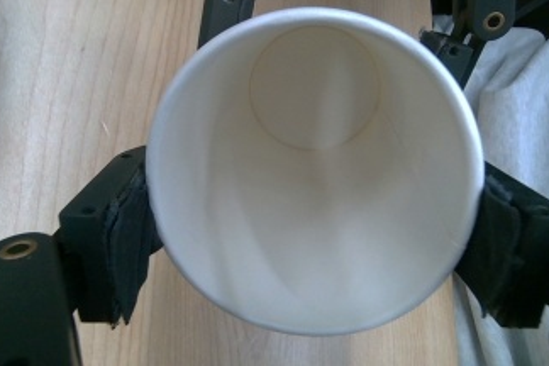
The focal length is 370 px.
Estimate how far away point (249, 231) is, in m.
0.101
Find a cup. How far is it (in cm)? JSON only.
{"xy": [316, 160], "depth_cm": 13.2}
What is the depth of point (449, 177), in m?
0.083
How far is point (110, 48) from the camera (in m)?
0.179
